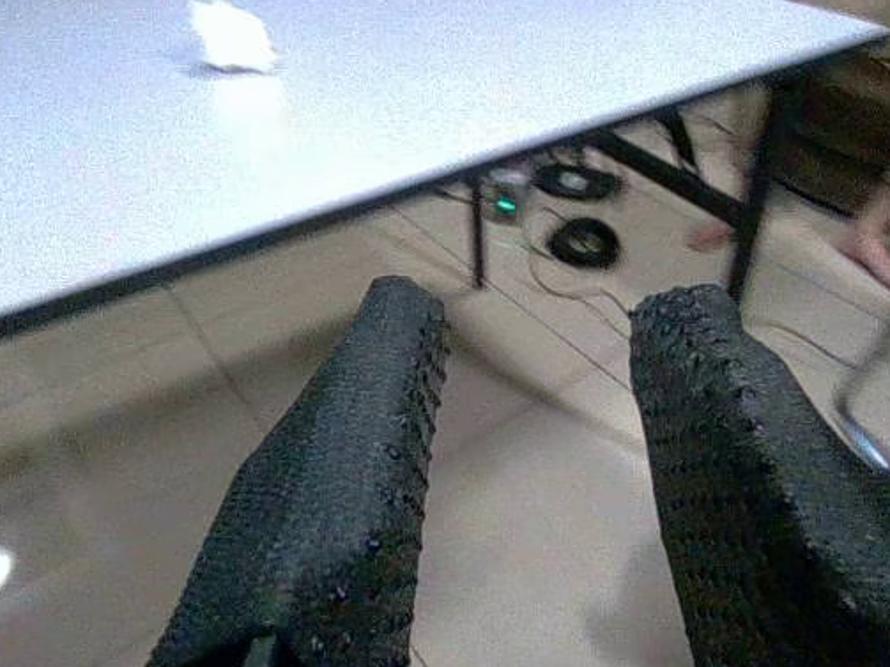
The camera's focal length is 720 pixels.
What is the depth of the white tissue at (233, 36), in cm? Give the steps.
Physical size ≈ 5.2 cm
Edges: (199, 36), (268, 36)
Size in pixels = 268 − 199 = 69 px
Depth = focal length × physical size ÷ size in pixels = 720 × 5.2 ÷ 69 = 54.3 cm
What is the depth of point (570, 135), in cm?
49.6
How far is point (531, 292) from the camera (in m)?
1.335
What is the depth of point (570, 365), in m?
1.174
